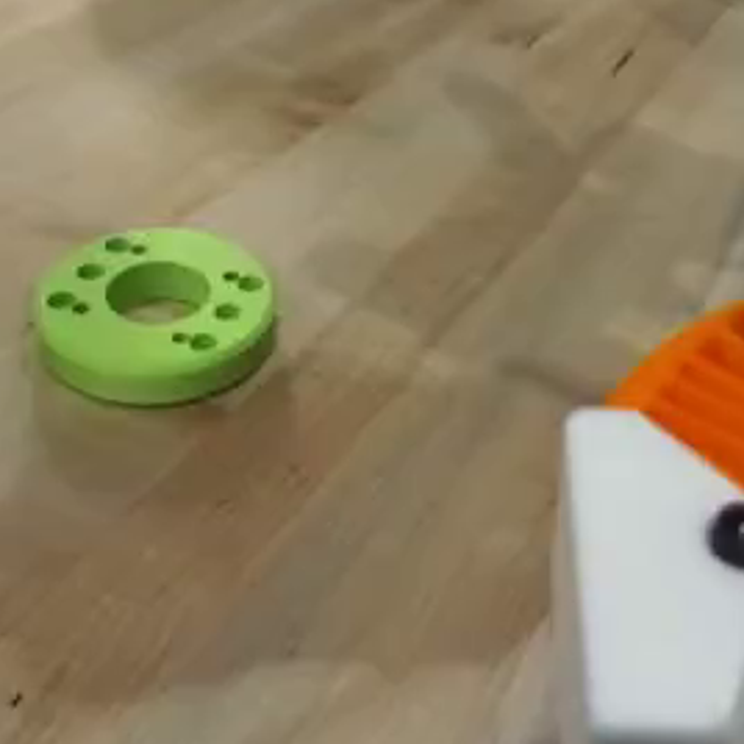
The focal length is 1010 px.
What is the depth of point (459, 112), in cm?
58.9
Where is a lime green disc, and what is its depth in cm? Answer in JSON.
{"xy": [154, 301], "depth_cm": 41.1}
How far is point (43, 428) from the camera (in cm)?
35.5
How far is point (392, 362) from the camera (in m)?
0.413
